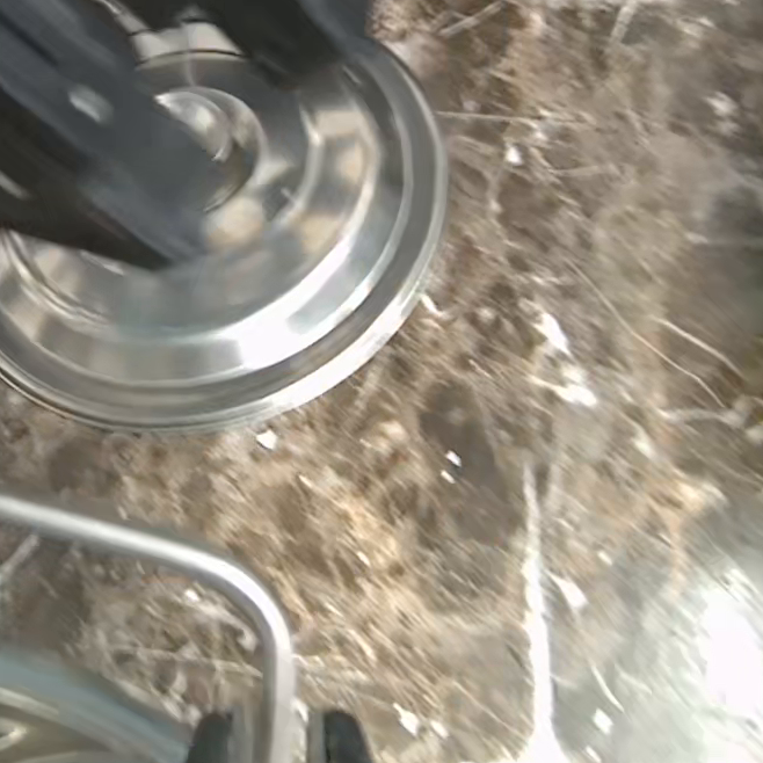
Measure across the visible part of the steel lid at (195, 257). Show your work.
Real size ≈ 25.2 cm
Opposite edges: (47, 404), (396, 59)
Size in pixels = √((396 − 47)² + (404 − 59)²) = 491 px
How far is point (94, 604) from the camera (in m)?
0.312
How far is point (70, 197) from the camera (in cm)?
10.2
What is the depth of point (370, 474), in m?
0.326
